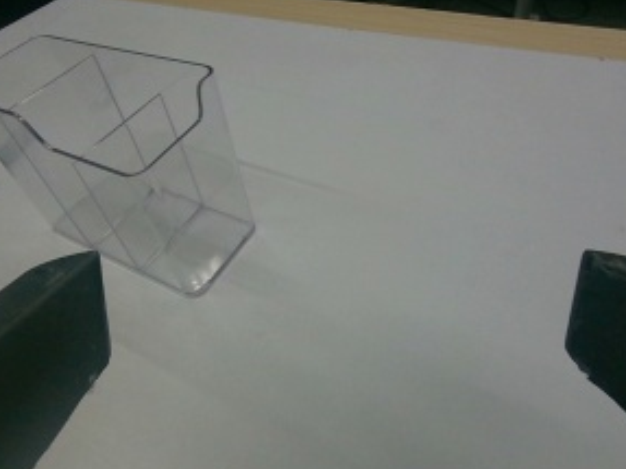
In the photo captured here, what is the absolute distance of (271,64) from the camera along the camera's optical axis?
0.401 m

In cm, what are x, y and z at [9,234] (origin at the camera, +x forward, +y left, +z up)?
(29.5, 19.5, 0.0)

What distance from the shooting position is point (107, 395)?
21.5 centimetres

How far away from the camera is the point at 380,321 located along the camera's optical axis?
22.7 cm

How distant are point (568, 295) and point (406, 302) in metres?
0.074

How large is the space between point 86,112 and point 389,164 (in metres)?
0.178

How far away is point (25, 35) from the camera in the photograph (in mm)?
509

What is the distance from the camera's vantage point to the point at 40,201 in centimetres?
26.1

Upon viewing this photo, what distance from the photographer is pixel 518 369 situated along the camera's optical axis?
0.672ft

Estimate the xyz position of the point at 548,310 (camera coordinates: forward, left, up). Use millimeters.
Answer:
(222, -108, -35)

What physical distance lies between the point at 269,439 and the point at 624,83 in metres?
0.321

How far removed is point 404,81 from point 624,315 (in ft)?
1.014

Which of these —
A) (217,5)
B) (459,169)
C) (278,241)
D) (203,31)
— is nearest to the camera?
(278,241)

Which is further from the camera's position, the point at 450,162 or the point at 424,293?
the point at 450,162

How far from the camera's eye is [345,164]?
0.998 ft

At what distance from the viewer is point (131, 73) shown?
22.8cm

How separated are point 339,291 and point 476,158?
0.127 m

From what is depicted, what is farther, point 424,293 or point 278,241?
point 278,241

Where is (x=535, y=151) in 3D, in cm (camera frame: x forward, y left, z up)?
(29.2, -13.4, 5.0)

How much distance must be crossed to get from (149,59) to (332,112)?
15.5 cm

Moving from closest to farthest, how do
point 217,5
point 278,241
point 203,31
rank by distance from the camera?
point 278,241, point 203,31, point 217,5

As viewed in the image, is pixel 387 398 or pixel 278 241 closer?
pixel 387 398

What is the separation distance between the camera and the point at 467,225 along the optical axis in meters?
0.260
